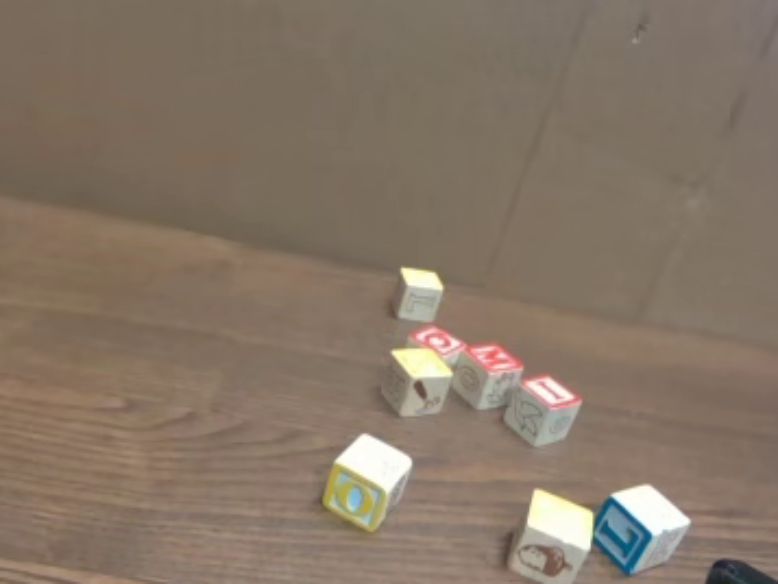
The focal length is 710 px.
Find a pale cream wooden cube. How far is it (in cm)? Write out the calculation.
Pixel: (552, 545)
Edges: (535, 581), (570, 501)
Size in pixels = sqrt((570 - 535)^2 + (581 - 501)^2) = 87 px
True size ≈ 4.1 cm
Depth = focal length * true size / size in pixels = 710 * 4.1 / 87 = 33.5 cm
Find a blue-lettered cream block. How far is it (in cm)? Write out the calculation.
Pixel: (643, 524)
Edges: (606, 500), (669, 556)
Size in pixels = sqrt((669 - 606)^2 + (556 - 500)^2) = 84 px
True size ≈ 4.2 cm
Depth = focal length * true size / size in pixels = 710 * 4.2 / 84 = 35.5 cm
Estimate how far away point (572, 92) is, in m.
0.542
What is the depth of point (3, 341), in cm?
41.7
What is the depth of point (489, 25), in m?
0.520
